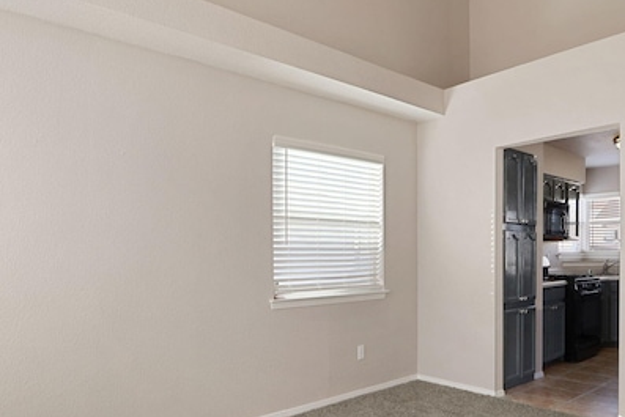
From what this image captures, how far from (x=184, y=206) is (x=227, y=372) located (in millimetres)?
1178

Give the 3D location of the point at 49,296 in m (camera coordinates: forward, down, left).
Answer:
(2.68, 0.49, 1.44)

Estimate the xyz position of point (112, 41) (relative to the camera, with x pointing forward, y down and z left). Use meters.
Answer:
(3.03, -0.98, 1.19)

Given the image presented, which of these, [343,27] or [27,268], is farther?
[343,27]

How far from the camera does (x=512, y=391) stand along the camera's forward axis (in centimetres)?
451

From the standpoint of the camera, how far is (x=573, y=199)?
7.45 meters

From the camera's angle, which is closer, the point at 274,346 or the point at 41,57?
the point at 41,57

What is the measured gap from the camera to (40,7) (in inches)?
103

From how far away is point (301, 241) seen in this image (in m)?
3.96

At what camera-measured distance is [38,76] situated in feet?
8.96

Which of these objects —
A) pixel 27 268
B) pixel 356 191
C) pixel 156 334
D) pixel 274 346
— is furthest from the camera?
pixel 356 191

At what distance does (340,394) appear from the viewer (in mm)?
4138

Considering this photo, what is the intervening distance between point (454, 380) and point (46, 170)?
3.76 m

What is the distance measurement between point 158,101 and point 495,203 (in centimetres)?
287

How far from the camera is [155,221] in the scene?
3126mm

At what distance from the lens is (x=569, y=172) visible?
24.0 ft

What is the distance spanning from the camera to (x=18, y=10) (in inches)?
104

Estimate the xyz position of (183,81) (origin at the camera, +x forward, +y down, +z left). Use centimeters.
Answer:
(332, -81, 84)

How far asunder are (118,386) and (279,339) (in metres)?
1.24

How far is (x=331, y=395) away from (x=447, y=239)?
1772 mm

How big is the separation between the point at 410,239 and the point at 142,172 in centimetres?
269

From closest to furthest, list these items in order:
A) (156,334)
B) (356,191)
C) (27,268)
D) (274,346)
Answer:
(27,268) < (156,334) < (274,346) < (356,191)

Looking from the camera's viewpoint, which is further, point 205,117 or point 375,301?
point 375,301
